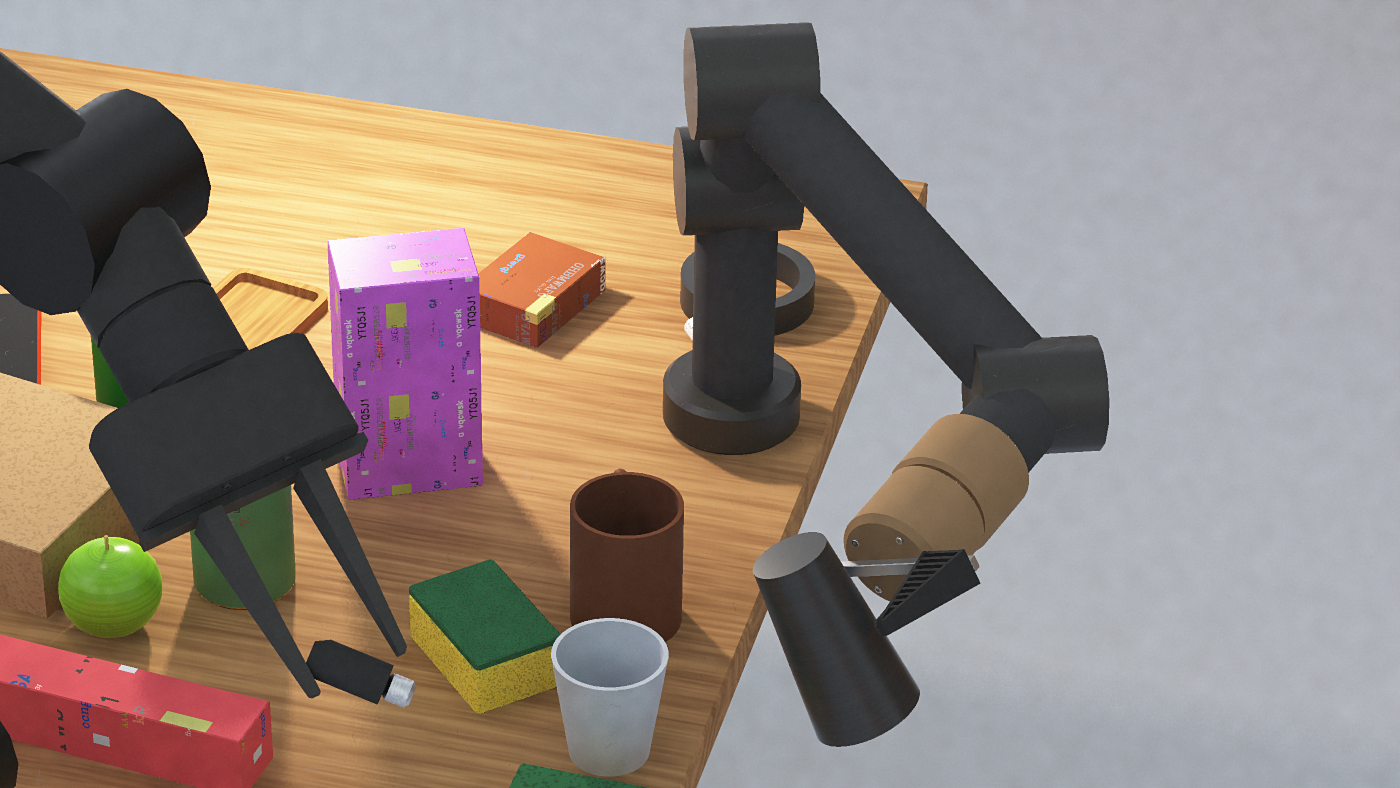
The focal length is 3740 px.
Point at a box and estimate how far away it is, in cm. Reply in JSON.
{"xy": [538, 288], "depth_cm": 268.3}
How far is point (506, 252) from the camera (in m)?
2.723
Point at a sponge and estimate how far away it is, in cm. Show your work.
Location: (483, 635)
Edge pixels: (435, 577), (535, 694)
Span in the image = sqrt((535 - 435)^2 + (694 - 577)^2) = 154 px
Physical span: about 10.3 cm
Depth = focal length * physical span / span in the image = 3740 * 10.3 / 154 = 250.1 cm
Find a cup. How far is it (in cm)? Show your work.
Location: (833, 643)
Edge pixels: (782, 540), (879, 735)
Span in the image = sqrt((879 - 782)^2 + (735 - 540)^2) = 218 px
Physical span: about 12.7 cm
Depth = focal length * physical span / span in the image = 3740 * 12.7 / 218 = 217.9 cm
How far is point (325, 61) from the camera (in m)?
4.929
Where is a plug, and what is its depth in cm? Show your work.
Location: (358, 673)
Edge pixels: (310, 654), (412, 695)
Span in the image = sqrt((412 - 310)^2 + (695 - 654)^2) = 110 px
Physical span: about 5.3 cm
Depth = focal length * physical span / span in the image = 3740 * 5.3 / 110 = 180.2 cm
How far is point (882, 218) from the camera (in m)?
2.347
